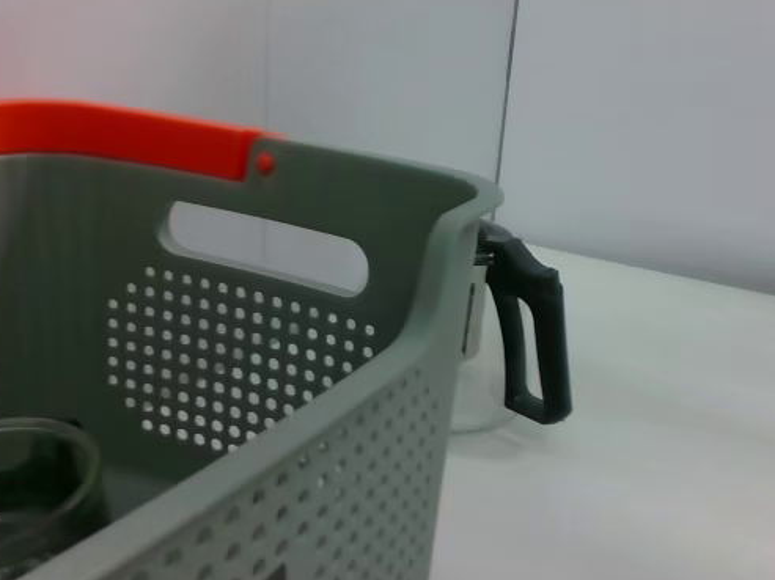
The black handle near (517, 278) length? Use meters. Roughly is fine. Number only.
0.11
Please report the distance between the lens and the black handle near (517, 278). Use meters. Roughly is fine. Number only.
0.54
